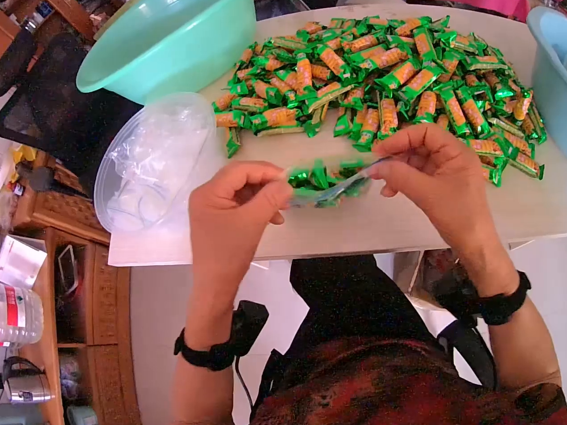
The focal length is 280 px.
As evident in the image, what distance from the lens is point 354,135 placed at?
0.379m

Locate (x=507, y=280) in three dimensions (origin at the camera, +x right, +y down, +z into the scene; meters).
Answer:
(0.194, 0.052, 0.172)

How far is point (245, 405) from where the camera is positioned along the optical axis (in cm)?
34.8

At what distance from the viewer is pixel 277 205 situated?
0.230 meters

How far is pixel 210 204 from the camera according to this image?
0.689ft

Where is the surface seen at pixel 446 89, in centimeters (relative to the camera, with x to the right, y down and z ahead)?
(21.6, -17.4, 29.7)

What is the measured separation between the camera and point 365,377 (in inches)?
12.18

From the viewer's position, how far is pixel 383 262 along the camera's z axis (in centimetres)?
96.3

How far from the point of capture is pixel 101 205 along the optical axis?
0.359 m

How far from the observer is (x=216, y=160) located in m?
0.410

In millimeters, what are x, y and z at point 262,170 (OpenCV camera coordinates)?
(-17, -36, 229)

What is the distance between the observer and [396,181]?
204 mm

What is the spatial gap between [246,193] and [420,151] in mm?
160
